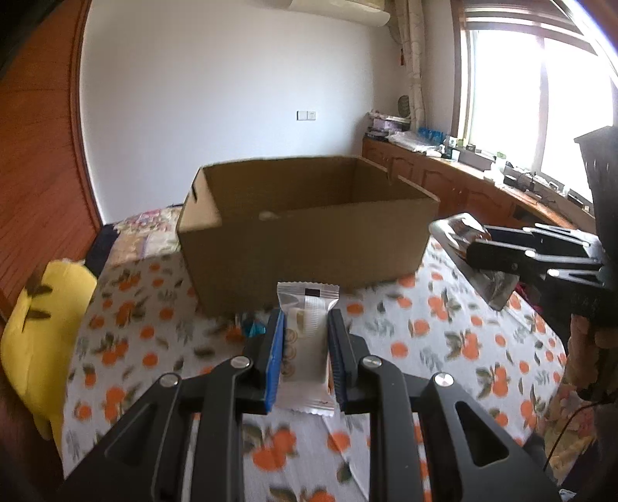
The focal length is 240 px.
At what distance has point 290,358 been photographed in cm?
10.5

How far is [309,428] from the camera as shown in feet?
0.530

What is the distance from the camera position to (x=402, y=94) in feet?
6.040

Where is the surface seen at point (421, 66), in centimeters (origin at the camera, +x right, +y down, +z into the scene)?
(100.9, -167.3, 140.6)

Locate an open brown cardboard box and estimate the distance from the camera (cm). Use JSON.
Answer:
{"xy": [309, 224], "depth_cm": 21.9}

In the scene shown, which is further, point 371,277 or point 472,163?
point 472,163

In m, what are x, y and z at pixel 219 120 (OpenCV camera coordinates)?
(-0.685, -1.058, 1.541)

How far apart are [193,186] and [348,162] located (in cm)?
29.2

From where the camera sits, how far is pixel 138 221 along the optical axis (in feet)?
3.077

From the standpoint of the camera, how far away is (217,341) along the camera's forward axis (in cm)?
23.1

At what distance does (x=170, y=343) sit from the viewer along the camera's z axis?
0.721 ft

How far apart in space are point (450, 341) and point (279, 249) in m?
0.224

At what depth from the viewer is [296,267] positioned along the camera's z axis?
24.7 cm

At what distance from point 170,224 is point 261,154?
1154mm

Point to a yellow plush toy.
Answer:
(42, 331)

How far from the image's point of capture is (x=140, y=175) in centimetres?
150.8

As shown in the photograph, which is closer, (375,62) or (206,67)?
(206,67)

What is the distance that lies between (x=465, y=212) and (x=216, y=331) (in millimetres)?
1511

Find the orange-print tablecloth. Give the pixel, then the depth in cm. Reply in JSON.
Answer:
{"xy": [443, 347], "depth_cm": 22.6}

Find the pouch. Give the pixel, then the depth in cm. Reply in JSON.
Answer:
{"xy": [463, 235], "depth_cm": 15.1}

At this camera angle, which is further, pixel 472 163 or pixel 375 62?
pixel 375 62

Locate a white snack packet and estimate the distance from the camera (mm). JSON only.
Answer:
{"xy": [306, 340], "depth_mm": 108}
